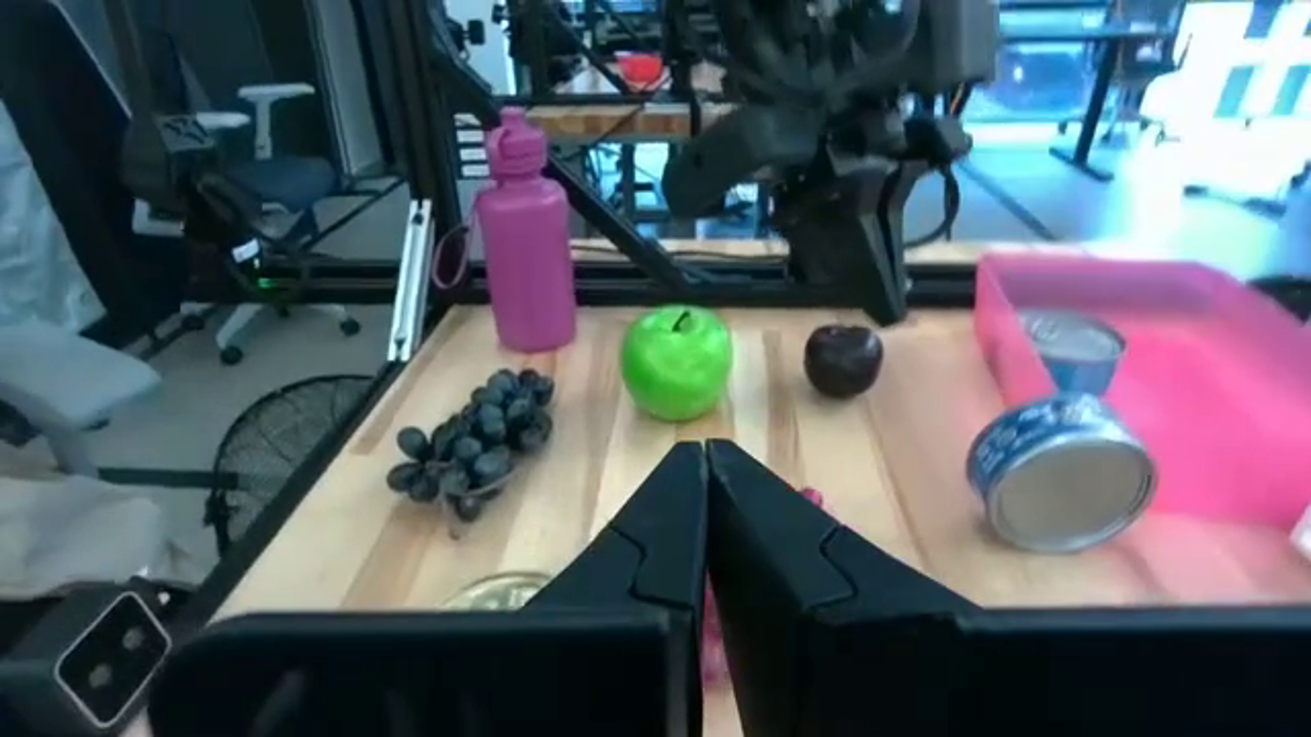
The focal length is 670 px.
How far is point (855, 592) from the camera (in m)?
0.06
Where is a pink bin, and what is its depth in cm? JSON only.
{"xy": [1209, 396], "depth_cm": 49.1}
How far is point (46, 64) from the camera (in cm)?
191.1
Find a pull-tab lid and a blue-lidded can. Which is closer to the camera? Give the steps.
Pull-tab lid: pixel (517, 140), depth ≈ 50.5 cm
Blue-lidded can: pixel (1058, 463), depth ≈ 33.4 cm
Depths: 33.4 < 50.5
Closer: blue-lidded can
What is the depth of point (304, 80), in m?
3.13
